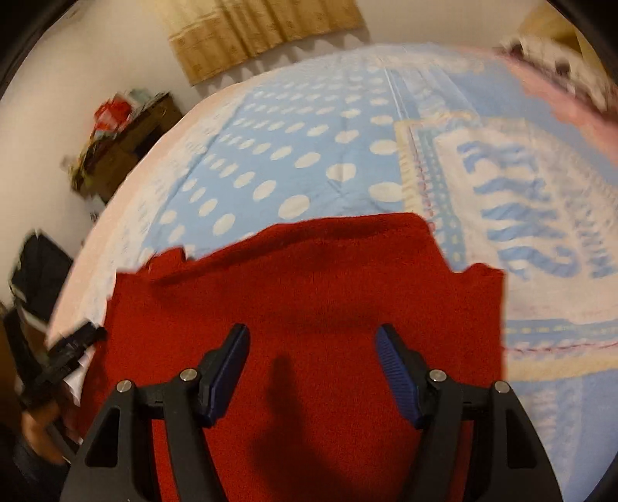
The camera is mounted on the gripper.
> Tell me whether the point at (145, 238) is closer to the camera than the point at (234, 142). Return a boolean.
True
> Is the gap between the camera and the point at (485, 155) smaller than 9 cm? Return a boolean.
False
> The point at (294, 343) is less than 6 cm from camera, true? Return a boolean.
False
> Give me the range from the camera to the point at (478, 273). Answer in centimetres. Digits only.
12.1
